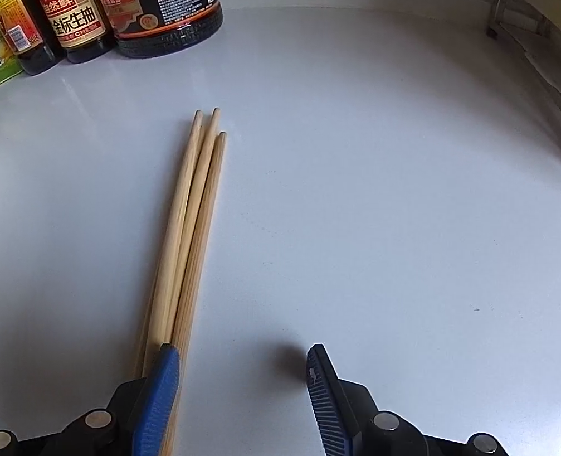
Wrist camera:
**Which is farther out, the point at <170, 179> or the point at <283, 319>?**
Looks like the point at <170, 179>.

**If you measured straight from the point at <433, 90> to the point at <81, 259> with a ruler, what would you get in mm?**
roughly 247 mm

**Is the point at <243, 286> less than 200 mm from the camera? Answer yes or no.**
yes

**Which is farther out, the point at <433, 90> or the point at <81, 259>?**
The point at <433, 90> is more distant.

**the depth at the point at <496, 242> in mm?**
149 mm from the camera.

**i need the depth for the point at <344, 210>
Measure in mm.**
It's 160 mm away.

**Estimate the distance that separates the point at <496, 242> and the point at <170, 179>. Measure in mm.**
roughly 173 mm

